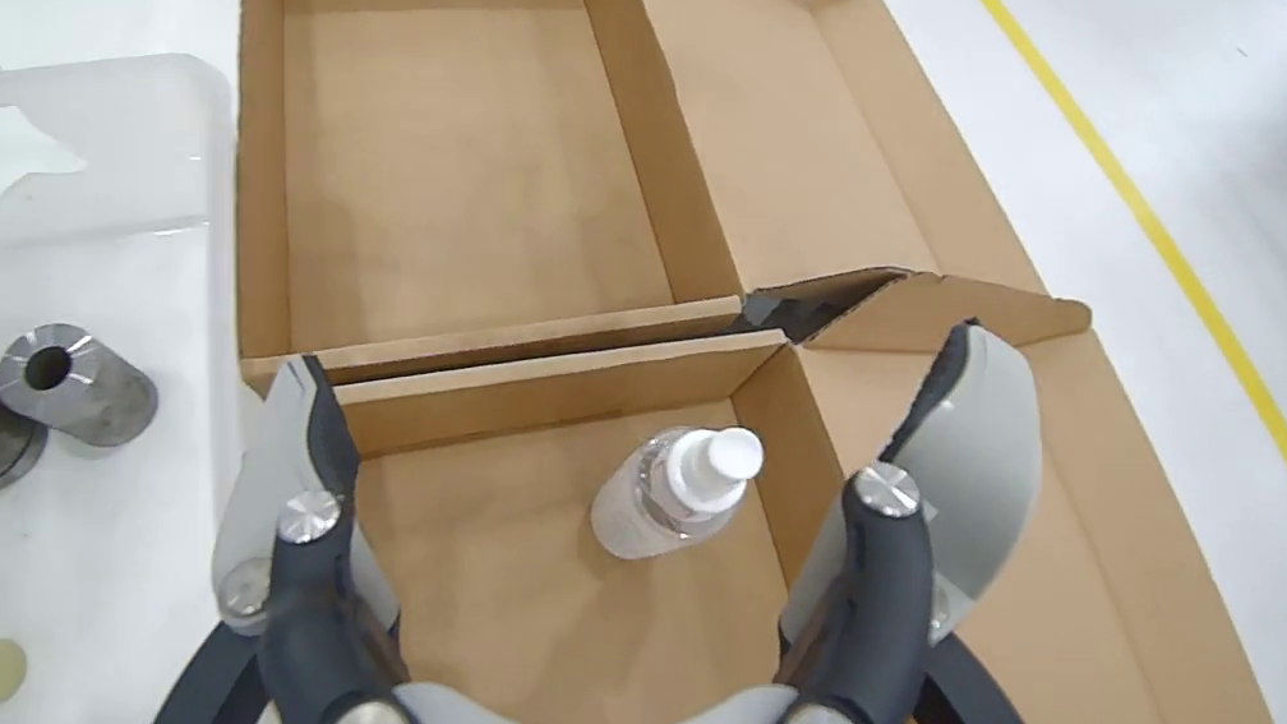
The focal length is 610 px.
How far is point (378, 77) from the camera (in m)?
0.374
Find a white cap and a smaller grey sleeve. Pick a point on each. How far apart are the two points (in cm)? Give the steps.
White cap: pixel (720, 464), depth ≈ 17.1 cm
Smaller grey sleeve: pixel (77, 390), depth ≈ 22.9 cm
Difference in the image plane ≈ 23.7 cm
Depth difference = 22.9 - 17.1 = 5.8 cm
Distance = sqrt(difference in the image plane^2 + depth difference^2) = sqrt(23.7^2 + 5.8^2) = 24.4 cm
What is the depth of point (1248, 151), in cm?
178.9
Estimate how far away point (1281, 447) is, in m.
1.279
